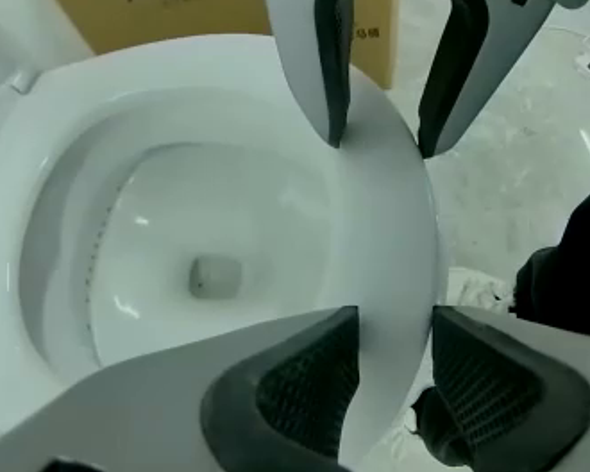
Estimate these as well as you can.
**Question:** Looking at this photo, what's the depth of point [585, 93] in inches? Digits only.
**Answer:** 17.7

**Question:** How far is point [585, 93] from point [522, 109] in inches? Digits only.
**Answer:** 11.9

**Question:** Kindly provide the distance between point [347, 152] and point [311, 58]. Answer in inches. Digits only.
**Answer:** 2.3

**Question:** Give me the range from the camera to point [522, 109]. Answer in inches. Digits only.
**Answer:** 20.4

**Question:** Range to point [331, 61] in inches? Digits only.
**Answer:** 3.7

**Question:** So how far away from us is point [544, 49] in this picture in inches? Digits only.
**Answer:** 20.8

**Question:** Is point [347, 152] further away from the camera than point [276, 2]?
**Answer:** yes

